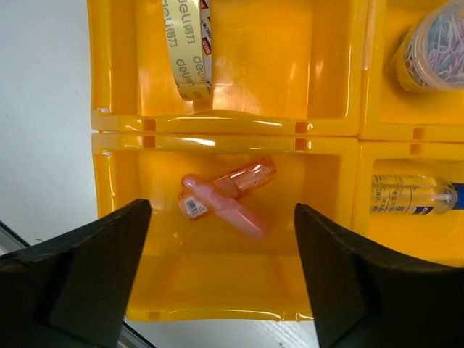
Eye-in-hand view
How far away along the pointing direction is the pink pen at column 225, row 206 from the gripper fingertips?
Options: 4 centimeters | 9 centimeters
4 centimeters
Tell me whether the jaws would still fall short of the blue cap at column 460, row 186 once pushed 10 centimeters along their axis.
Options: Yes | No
No
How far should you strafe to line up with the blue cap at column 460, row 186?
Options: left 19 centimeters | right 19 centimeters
right 19 centimeters
